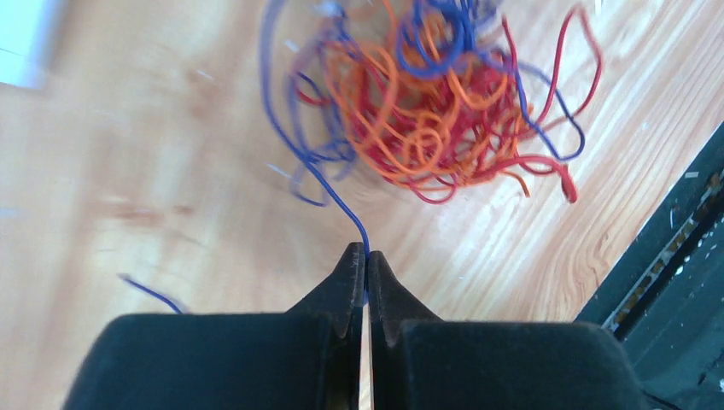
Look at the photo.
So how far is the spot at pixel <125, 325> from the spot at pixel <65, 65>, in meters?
Approximately 0.241m.
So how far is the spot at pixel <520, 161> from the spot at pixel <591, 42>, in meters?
Approximately 0.074m.
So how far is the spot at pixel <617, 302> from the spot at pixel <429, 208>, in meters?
Approximately 0.146m.
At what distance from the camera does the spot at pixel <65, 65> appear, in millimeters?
It's roughly 203mm from the lens.
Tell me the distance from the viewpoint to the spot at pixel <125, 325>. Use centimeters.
That's 3.4cm.
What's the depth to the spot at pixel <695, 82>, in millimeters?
The depth is 204mm.
